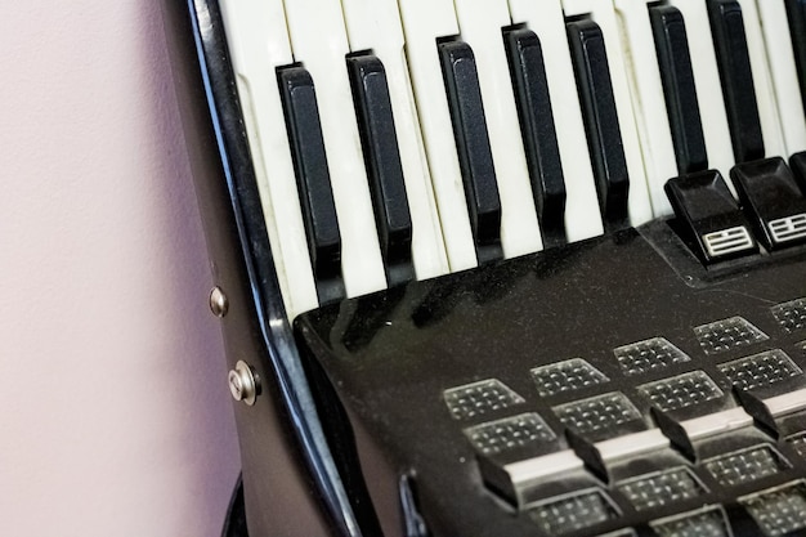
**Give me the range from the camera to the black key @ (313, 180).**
566 millimetres

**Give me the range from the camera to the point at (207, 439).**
681 millimetres

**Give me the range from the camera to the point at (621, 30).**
604 millimetres

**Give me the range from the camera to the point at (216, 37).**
563 millimetres

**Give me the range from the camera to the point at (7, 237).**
610 millimetres

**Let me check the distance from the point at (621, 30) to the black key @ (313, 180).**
117 millimetres

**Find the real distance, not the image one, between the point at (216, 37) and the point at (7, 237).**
106 millimetres

